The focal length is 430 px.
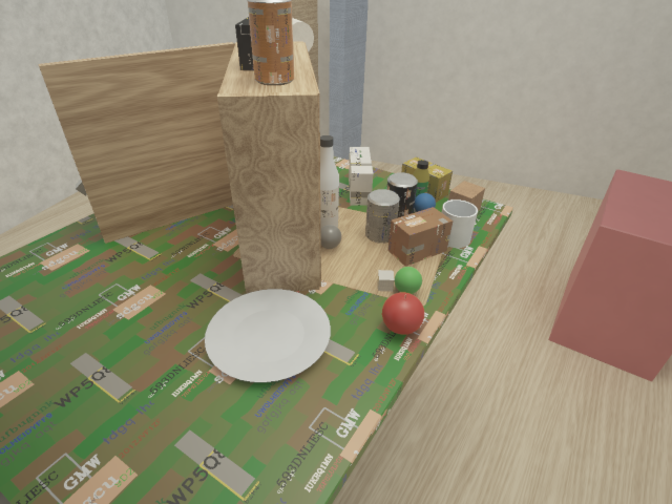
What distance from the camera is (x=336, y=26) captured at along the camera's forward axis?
2.569 metres

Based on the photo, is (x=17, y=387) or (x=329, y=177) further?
(x=329, y=177)

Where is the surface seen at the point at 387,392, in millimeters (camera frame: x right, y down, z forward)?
(84, 228, 700)

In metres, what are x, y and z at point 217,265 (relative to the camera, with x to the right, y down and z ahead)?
(-0.263, 0.029, 0.959)

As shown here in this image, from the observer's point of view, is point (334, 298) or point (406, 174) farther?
point (406, 174)

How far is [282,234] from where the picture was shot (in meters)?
0.806

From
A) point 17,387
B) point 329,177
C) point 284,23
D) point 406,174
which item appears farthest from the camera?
point 406,174

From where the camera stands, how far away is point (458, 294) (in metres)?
0.893

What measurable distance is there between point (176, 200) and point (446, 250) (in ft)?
2.186

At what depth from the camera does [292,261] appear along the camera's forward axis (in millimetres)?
847

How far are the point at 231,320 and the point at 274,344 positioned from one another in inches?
4.01

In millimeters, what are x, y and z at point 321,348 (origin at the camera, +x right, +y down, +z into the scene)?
(-25, 168, 754)

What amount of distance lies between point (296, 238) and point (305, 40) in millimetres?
564

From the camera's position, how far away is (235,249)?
39.64 inches

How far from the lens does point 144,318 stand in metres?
0.824

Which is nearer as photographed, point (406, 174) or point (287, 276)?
point (287, 276)

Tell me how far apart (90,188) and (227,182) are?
12.35 inches

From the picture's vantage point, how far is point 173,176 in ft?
3.377

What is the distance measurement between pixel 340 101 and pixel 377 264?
2.100 meters

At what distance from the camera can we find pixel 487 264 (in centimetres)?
241.4

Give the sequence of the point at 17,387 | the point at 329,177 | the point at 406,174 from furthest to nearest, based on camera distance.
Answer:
the point at 406,174
the point at 329,177
the point at 17,387

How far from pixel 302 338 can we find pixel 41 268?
61.6cm

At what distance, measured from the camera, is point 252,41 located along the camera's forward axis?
0.670 m
